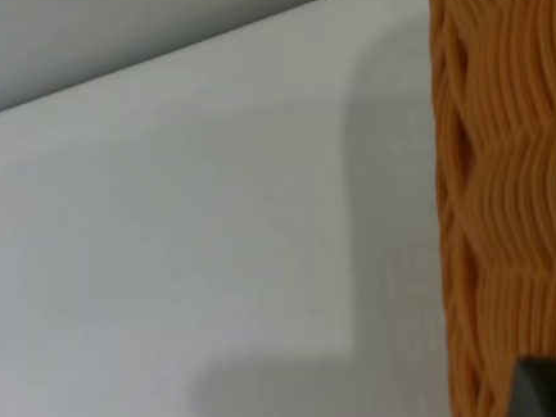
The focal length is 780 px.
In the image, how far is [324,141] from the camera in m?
0.34

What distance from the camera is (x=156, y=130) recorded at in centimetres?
35.3

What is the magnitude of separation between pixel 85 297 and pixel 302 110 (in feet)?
0.41

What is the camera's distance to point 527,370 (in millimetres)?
123

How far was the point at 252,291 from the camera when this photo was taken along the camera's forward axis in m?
0.31

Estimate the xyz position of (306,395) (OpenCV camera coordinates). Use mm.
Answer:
(11, 70, 292)

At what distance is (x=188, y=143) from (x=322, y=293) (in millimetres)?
94

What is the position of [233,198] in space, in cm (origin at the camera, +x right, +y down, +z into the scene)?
(-1.9, -0.4, 33.4)

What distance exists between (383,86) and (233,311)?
127mm

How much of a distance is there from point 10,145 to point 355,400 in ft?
0.61

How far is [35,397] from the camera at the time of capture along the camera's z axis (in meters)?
0.30

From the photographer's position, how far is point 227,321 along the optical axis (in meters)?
0.31

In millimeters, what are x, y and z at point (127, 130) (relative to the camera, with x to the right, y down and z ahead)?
(-67, -35, 353)

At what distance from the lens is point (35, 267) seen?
12.79 inches

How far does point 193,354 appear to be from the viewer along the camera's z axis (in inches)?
11.90

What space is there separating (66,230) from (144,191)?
1.42 inches

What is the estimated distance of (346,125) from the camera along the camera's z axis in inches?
13.75

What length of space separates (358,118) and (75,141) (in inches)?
4.95
